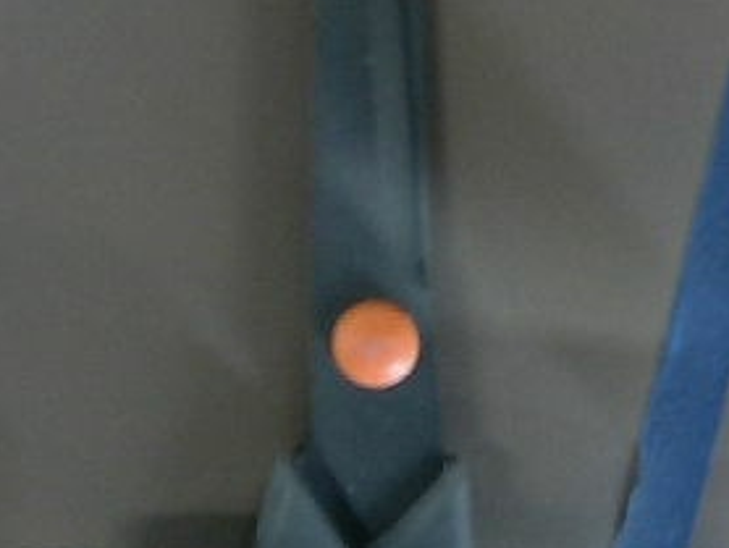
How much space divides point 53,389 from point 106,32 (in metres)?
0.044

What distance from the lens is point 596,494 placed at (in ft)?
0.529

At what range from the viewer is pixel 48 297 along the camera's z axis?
0.481 feet

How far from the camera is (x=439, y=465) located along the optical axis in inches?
5.98

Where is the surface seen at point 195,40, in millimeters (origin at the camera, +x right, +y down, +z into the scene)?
(-20, -27, 141)

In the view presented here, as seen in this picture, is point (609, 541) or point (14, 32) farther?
point (609, 541)

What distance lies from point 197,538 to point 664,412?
62 mm

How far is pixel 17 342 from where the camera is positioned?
148 millimetres

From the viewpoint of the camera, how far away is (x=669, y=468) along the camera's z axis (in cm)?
16.1

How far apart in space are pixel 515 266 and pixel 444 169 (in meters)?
0.015

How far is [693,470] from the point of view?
0.162m

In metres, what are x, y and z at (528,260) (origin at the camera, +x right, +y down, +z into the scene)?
(0.020, -0.002, 0.152)

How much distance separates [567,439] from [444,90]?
1.89 inches

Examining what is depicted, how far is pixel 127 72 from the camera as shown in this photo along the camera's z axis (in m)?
0.141

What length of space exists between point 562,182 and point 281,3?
0.134 feet

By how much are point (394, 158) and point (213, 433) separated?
4.1 cm

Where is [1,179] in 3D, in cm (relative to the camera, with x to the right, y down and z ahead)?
(-4.3, -1.1, 14.2)

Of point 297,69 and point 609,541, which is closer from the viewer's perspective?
point 297,69

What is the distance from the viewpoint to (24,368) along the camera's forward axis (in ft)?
0.488

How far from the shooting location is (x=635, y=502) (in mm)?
162
